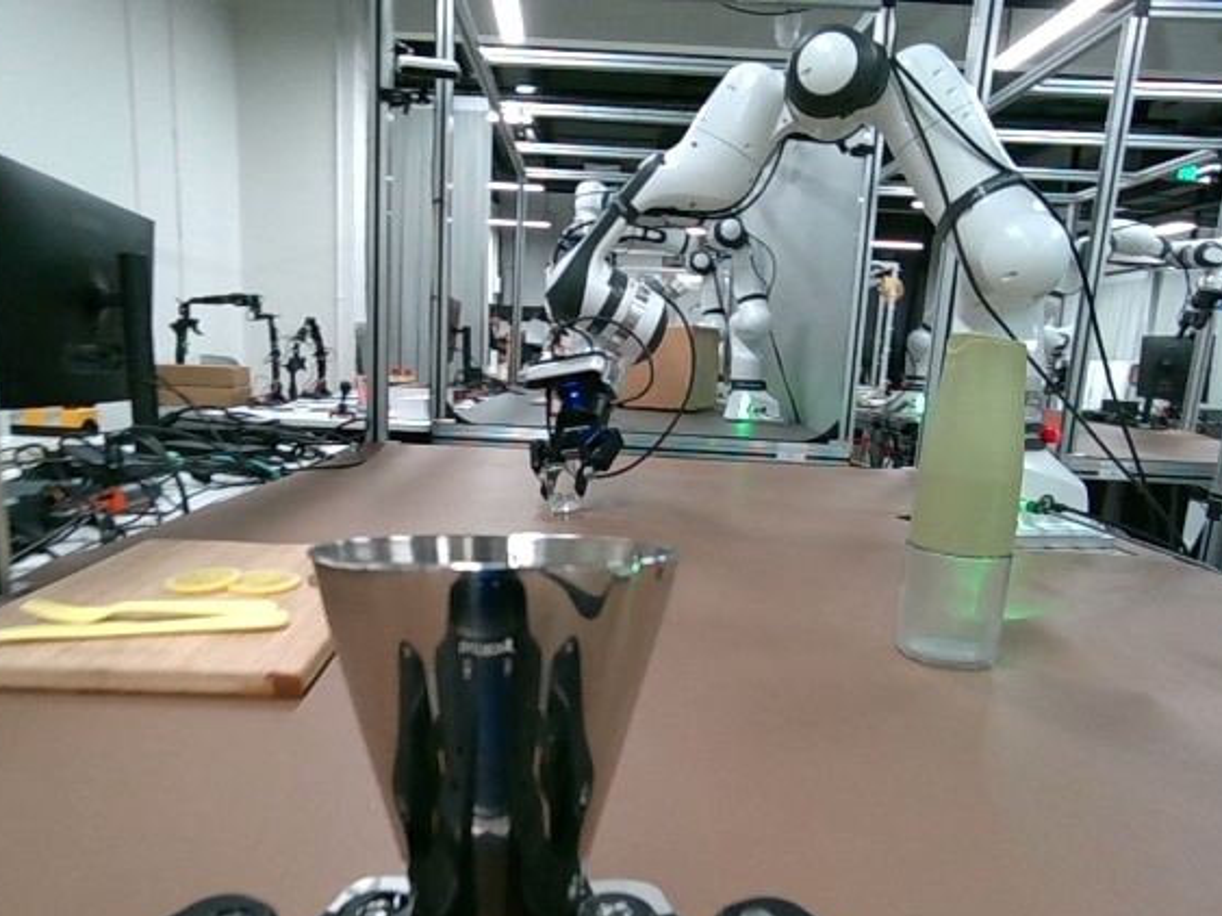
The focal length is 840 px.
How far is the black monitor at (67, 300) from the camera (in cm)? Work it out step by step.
Actual size ~ 31.8 cm
Edges: (64, 183), (70, 404)
Apparent size = sqrt((70 - 64)**2 + (404 - 183)**2) = 221 px
Distance from the camera = focal length * actual size / apparent size = 840 * 31.8 / 221 = 120.9 cm
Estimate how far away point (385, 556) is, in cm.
10.3
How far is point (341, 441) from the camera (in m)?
1.824
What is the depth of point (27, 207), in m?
1.112
